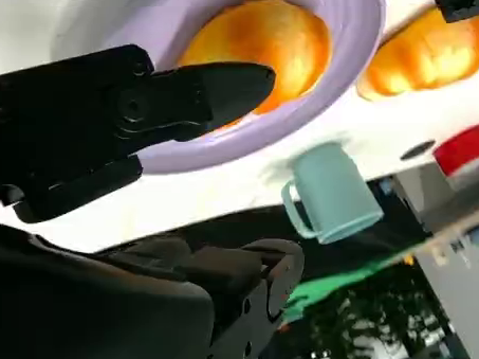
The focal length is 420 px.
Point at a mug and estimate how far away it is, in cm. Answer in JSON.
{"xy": [338, 200], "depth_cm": 44.0}
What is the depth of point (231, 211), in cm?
56.9
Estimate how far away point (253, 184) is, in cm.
50.7
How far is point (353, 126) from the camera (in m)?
0.454
